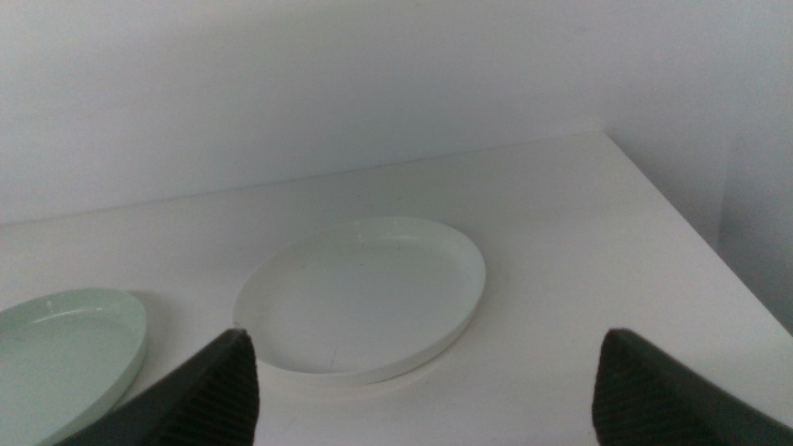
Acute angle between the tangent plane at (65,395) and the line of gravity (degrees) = 90
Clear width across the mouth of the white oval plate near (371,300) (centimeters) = 18
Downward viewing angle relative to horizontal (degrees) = 28
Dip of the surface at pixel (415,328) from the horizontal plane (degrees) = 0
